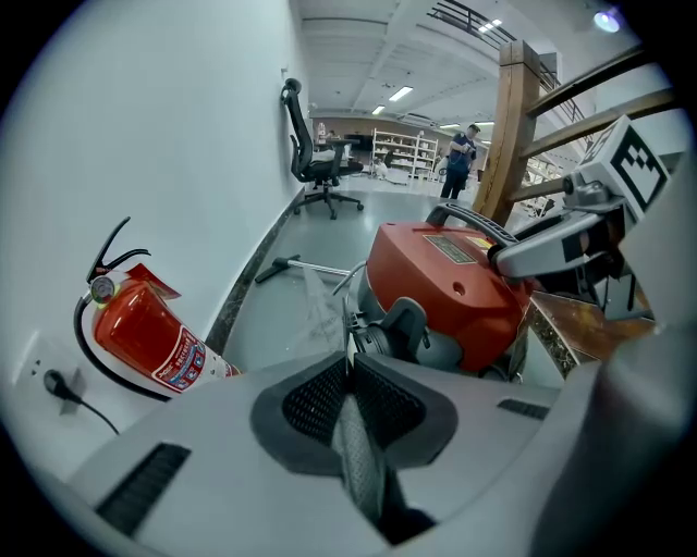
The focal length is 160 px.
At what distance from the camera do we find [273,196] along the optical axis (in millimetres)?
1022

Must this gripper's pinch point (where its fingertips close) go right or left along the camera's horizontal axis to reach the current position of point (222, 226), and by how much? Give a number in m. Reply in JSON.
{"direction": "left", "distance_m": 0.469}

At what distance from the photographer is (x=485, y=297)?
0.364 ft

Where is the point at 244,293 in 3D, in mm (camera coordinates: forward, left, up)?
(640, 450, -73)

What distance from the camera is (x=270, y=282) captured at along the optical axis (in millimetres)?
720

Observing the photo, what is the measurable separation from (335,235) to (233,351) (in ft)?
3.031

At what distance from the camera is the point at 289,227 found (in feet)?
4.024

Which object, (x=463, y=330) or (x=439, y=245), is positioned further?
(x=439, y=245)

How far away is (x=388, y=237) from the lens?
6.62 inches

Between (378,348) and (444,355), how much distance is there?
6.2 centimetres

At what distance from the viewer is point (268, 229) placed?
949mm

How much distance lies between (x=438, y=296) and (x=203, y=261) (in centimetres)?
59.8

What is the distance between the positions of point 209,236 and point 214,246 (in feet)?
0.127

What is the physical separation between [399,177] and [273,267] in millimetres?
5016

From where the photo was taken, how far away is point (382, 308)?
174 mm

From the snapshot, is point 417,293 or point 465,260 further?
point 465,260

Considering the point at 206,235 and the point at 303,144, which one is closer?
the point at 206,235

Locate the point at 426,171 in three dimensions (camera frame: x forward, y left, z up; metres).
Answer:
(4.509, -2.506, 3.406)

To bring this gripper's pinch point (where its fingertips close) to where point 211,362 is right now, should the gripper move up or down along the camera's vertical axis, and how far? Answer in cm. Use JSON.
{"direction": "down", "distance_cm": 12.5}

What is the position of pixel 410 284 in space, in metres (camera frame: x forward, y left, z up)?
(0.136, -0.053, -0.007)

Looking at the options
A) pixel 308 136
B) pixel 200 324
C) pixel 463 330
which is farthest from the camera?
pixel 308 136

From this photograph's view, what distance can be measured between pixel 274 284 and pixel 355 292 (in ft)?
1.846

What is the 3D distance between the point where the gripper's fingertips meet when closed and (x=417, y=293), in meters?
0.066

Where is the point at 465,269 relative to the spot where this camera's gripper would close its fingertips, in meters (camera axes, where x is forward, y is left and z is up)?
(0.027, -0.103, 0.060)

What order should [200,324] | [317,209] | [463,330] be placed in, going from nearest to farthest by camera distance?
[463,330] < [200,324] < [317,209]

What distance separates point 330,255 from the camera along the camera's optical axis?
94.7 cm

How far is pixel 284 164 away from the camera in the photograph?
1.190m
